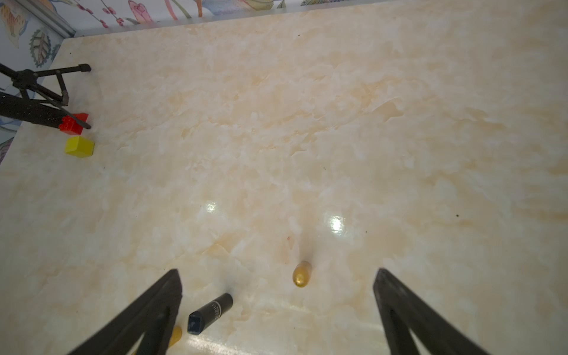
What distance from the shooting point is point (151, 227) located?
33.3 cm

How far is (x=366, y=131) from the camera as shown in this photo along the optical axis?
1.006 ft

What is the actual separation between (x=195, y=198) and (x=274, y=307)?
7.76 inches

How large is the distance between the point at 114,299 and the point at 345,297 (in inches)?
13.69

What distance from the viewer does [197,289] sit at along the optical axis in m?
0.290

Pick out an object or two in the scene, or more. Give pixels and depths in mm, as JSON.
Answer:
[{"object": "black lipstick", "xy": [210, 313], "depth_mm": 224}, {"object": "red block", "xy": [74, 123], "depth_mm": 416}, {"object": "yellow block", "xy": [79, 146], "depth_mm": 386}]

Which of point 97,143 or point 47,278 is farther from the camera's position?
point 97,143

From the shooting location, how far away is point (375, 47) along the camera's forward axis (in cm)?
34.6

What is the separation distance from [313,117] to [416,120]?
152mm

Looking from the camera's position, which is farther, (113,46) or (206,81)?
(113,46)

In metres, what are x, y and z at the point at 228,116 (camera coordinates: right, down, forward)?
(-0.090, -0.093, 0.367)

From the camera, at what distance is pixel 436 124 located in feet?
0.949

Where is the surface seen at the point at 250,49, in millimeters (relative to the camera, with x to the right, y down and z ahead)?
(-56, -228, 403)

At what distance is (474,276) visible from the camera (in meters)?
0.232

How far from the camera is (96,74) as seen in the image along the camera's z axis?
47.8 cm

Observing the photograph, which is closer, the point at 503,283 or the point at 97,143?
the point at 503,283

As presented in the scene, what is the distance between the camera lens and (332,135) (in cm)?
31.6

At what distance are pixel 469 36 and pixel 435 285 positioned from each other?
35.8 cm
